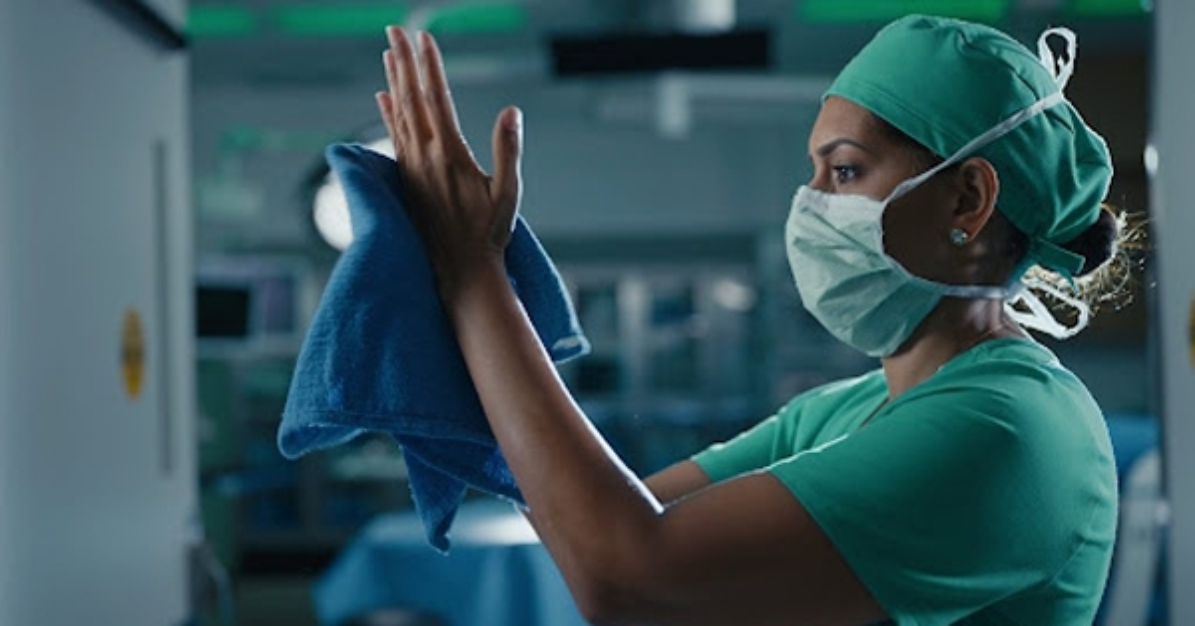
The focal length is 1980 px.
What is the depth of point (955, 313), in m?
1.62
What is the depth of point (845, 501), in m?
1.42
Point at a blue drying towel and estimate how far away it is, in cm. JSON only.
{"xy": [411, 351], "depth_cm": 147.8}
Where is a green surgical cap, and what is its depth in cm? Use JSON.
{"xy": [976, 100], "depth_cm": 155.3}
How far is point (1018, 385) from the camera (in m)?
1.48
